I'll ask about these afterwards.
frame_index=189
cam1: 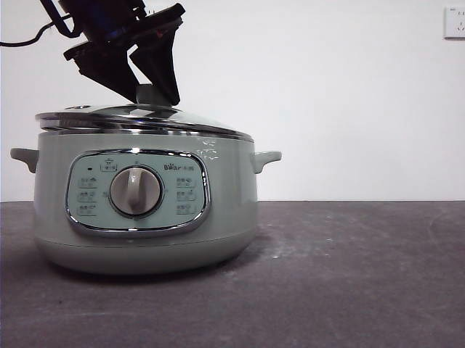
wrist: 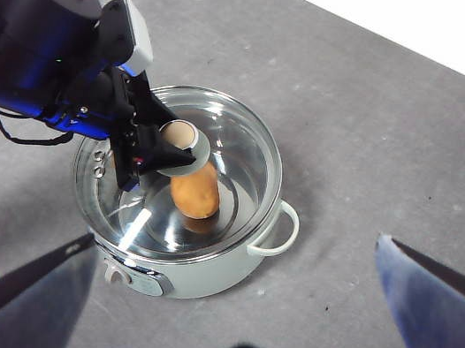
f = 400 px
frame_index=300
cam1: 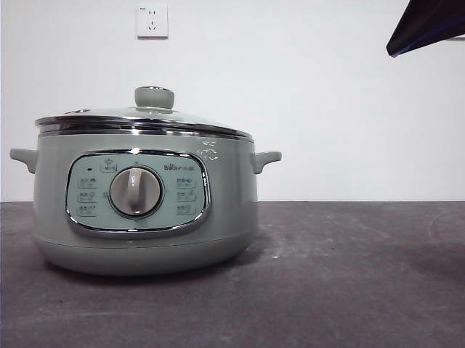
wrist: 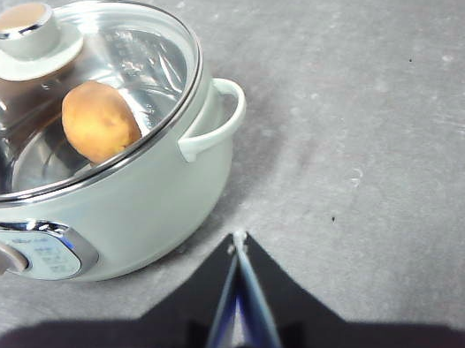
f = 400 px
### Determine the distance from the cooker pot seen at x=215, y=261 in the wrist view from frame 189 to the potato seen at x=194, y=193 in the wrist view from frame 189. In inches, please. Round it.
Just about 4 inches.

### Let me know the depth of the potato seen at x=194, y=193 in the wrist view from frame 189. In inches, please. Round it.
The camera is 20 inches from the potato seen at x=194, y=193 in the wrist view from frame 189.

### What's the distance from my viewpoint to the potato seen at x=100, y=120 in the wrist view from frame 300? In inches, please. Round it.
Looks like 14 inches.

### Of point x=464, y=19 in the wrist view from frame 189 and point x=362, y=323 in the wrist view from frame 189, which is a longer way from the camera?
Point x=464, y=19 in the wrist view from frame 189 is deeper.

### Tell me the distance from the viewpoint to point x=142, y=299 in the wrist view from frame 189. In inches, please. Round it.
Approximately 21 inches.

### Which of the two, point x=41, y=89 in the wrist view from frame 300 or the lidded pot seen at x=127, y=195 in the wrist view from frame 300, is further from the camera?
Point x=41, y=89 in the wrist view from frame 300, by depth.

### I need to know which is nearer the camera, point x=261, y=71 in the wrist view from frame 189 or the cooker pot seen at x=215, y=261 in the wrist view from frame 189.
Looks like the cooker pot seen at x=215, y=261 in the wrist view from frame 189.

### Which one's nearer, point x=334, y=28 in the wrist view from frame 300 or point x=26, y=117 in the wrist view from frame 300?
Point x=26, y=117 in the wrist view from frame 300 is closer to the camera.

